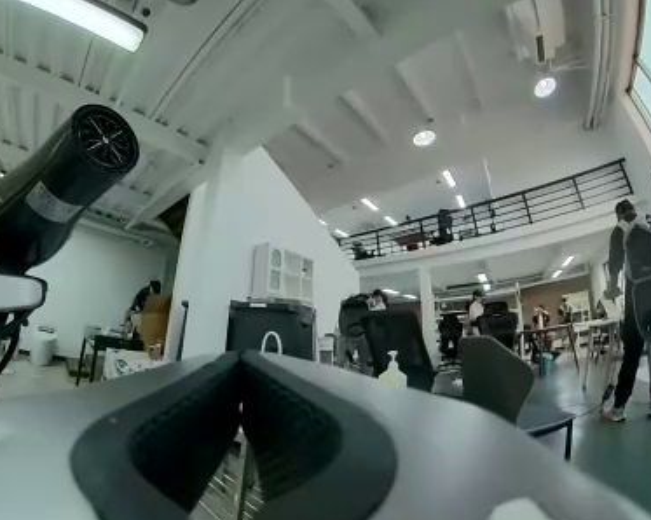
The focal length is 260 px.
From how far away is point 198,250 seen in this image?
6.239 feet

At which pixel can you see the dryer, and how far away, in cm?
(58, 196), 10.1 cm

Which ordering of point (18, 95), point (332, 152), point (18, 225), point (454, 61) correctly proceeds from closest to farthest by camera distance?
1. point (18, 225)
2. point (18, 95)
3. point (454, 61)
4. point (332, 152)

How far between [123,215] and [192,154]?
8.434ft

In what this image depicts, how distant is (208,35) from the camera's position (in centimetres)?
121.4

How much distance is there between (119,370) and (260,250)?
2225 millimetres

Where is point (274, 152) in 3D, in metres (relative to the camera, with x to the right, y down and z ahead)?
(-1.350, -3.080, 7.087)

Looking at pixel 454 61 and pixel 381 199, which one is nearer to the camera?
pixel 454 61

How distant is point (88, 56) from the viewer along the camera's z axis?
104.3 centimetres

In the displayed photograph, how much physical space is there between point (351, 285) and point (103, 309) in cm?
469.6

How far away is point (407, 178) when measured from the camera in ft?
24.744

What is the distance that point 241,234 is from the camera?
3.206 m

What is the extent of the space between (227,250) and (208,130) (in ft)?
3.974

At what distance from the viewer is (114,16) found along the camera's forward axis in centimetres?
70.6

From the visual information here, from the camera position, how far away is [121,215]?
11.705 ft

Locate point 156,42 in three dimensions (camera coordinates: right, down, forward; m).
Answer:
(-1.044, -1.468, 1.147)

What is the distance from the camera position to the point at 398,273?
715.9 cm

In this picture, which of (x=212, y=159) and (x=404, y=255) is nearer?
(x=212, y=159)
